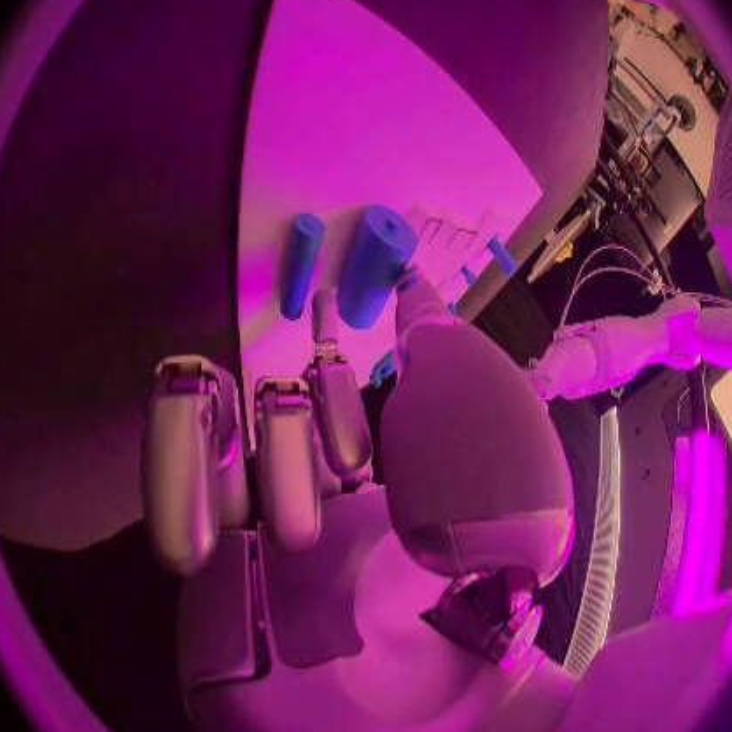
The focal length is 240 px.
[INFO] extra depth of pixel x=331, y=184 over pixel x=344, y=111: 2.5 centimeters
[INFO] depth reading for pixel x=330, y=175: 9.4 centimeters
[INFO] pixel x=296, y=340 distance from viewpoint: 18.3 centimeters
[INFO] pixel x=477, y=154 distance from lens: 13.3 centimeters
